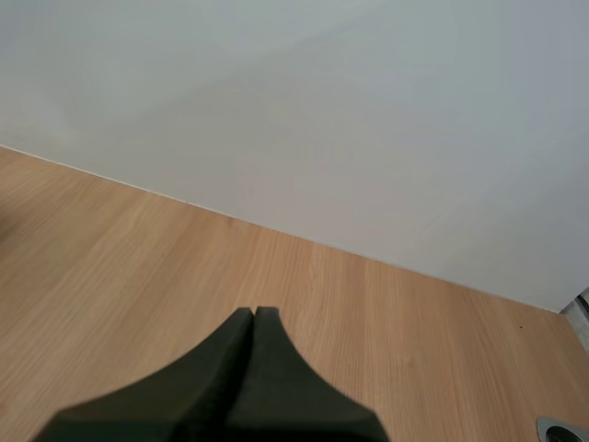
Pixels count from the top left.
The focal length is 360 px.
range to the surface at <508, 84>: 0.375 metres
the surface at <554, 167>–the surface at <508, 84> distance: 0.122 metres
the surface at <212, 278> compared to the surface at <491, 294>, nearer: The surface at <212, 278>
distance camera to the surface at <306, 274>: 0.481 metres
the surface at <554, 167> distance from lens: 0.418 metres
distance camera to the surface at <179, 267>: 0.438 metres
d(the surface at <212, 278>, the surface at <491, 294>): 0.419 metres
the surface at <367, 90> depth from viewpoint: 0.403 metres
